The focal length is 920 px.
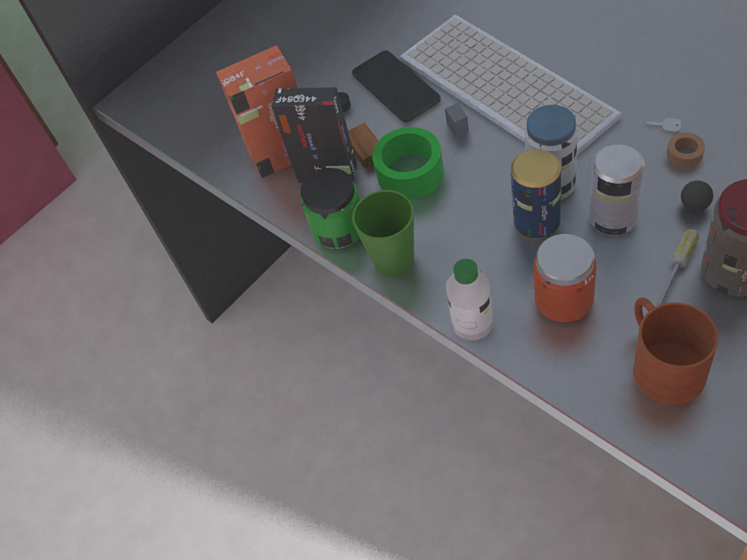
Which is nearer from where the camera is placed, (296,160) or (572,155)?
(572,155)

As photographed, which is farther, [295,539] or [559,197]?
[295,539]

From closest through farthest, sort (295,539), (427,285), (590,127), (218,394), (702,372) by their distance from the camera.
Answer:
(702,372) < (427,285) < (590,127) < (295,539) < (218,394)

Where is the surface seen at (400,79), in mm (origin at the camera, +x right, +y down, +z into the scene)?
(45, -329, 1510)

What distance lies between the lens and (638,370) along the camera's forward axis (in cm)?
112.5

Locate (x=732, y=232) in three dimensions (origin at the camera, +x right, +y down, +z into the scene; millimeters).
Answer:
(430, -56, 1107)

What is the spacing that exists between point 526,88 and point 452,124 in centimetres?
13.5

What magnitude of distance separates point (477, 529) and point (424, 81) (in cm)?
88.0

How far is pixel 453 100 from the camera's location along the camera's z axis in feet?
4.844

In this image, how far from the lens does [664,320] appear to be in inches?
44.48

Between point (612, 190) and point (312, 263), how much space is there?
1.138 m

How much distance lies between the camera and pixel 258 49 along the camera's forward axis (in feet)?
5.310

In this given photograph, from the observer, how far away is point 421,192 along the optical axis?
1.366 metres

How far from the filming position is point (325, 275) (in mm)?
2212

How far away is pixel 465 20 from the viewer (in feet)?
5.107

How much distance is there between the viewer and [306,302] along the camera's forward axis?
7.147 ft

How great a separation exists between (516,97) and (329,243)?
1.263 feet
